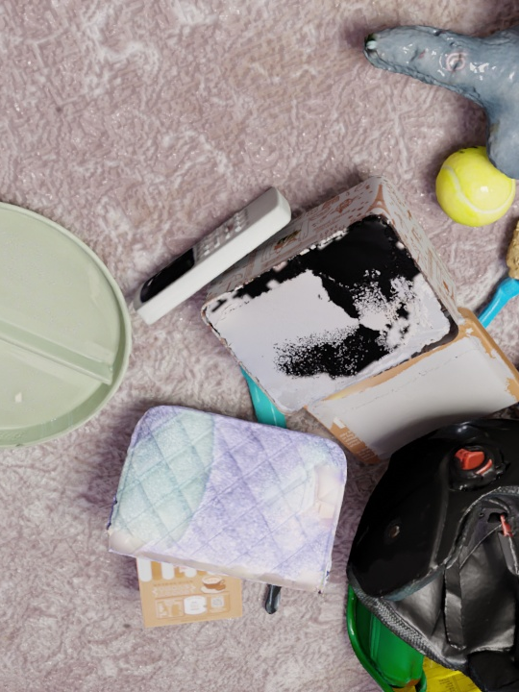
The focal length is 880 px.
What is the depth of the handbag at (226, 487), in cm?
77.8
